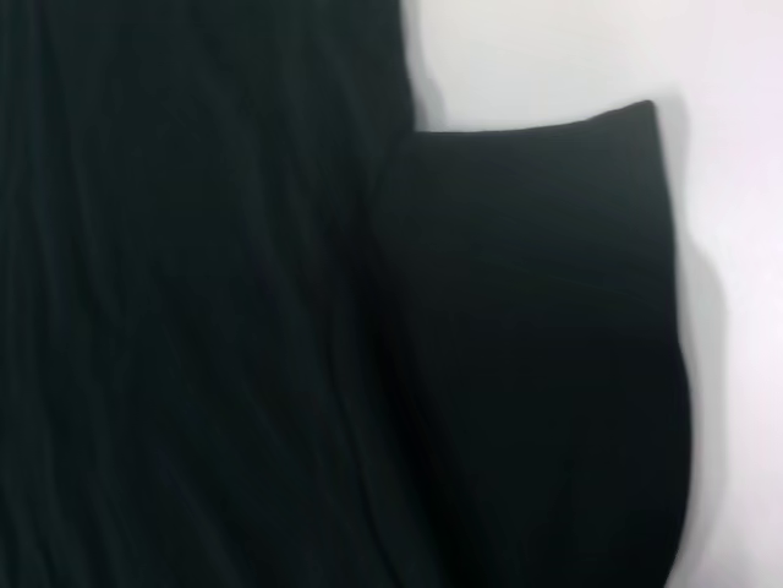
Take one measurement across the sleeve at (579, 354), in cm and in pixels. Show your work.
Real size ≈ 8.0 cm
Opposite edges: (417, 377), (680, 341)
Apparent size = √((680 - 417)² + (377 - 341)²) = 265 px
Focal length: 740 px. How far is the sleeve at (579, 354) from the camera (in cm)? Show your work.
Depth = focal length × real size / apparent size = 740 × 8.0 / 265 = 22.3 cm
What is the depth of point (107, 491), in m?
0.304
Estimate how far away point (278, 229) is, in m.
0.281
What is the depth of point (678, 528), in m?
0.187
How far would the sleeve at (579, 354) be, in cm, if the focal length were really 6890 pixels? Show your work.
Depth = focal length × real size / apparent size = 6890 × 8.0 / 265 = 208.0 cm
